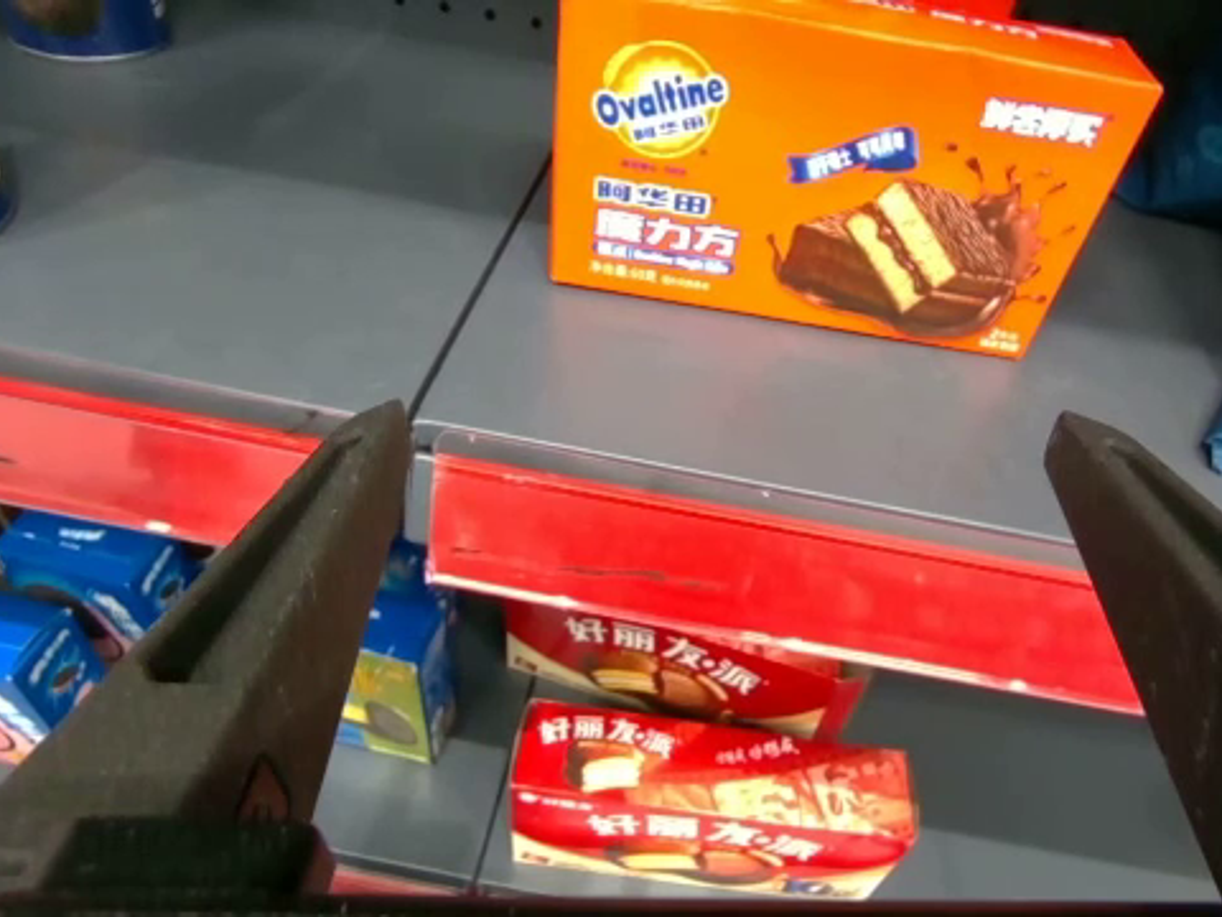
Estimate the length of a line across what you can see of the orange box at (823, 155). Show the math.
Physical size ~ 18.0 cm
Endpoints: (553, 111), (1106, 203)
Size in pixels = sqrt((1106 - 553)**2 + (203 - 111)**2) = 561 px
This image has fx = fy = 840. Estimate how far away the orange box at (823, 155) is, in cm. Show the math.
Distance = focal length * physical size / size in pixels = 840 * 18.0 / 561 = 27.0 cm
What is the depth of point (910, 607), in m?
0.254
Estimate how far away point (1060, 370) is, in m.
0.313
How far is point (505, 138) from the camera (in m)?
0.388
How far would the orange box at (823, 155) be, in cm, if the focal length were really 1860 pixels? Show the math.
Distance = focal length * physical size / size in pixels = 1860 * 18.0 / 561 = 59.7 cm
